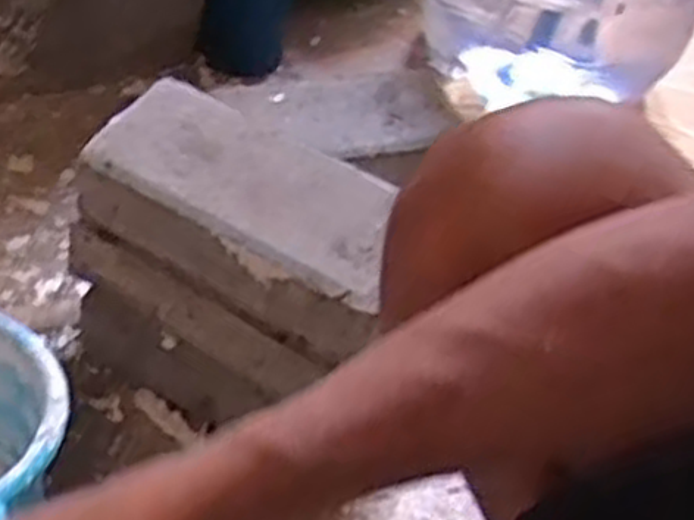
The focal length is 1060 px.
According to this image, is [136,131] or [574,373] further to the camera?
[136,131]

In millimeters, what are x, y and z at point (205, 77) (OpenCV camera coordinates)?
(-137, -177, 1009)

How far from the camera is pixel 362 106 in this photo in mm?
898

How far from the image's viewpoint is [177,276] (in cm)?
66.9

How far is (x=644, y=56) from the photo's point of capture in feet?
3.196

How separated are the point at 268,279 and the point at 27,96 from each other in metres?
0.423

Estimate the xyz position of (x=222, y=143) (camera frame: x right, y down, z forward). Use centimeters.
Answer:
(-7.8, -7.3, 65.7)

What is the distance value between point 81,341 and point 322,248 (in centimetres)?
23.6

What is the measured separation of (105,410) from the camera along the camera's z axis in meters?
0.732

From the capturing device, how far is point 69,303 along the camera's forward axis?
780mm

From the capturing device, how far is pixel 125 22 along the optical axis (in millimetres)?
937

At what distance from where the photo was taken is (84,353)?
76.3 centimetres

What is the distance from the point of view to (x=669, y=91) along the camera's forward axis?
43.66 inches

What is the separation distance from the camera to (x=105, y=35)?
93.3cm

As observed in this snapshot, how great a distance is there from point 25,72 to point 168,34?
14.0 cm

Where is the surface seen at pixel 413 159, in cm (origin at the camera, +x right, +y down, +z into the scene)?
(5.1, -8.1, 86.7)

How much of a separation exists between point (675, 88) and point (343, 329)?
0.627 metres

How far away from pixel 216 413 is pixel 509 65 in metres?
0.500

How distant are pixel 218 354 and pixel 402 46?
53.8cm
